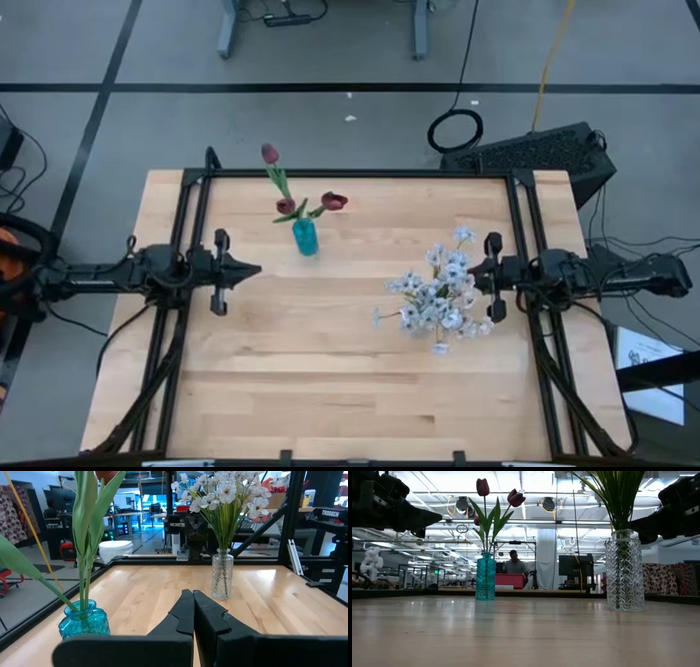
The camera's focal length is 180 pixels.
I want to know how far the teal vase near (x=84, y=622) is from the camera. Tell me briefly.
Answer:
0.209 m or so.
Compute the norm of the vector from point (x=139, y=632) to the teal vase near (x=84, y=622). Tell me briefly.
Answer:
Roughly 0.170 m in a straight line.
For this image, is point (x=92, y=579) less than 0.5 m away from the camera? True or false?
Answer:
False.
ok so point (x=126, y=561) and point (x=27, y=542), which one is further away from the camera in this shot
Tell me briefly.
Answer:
Probably point (x=27, y=542).
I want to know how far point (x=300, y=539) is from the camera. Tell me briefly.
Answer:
It's roughly 2.726 m from the lens.
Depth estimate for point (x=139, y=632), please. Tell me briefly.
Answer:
Close to 0.362 m.
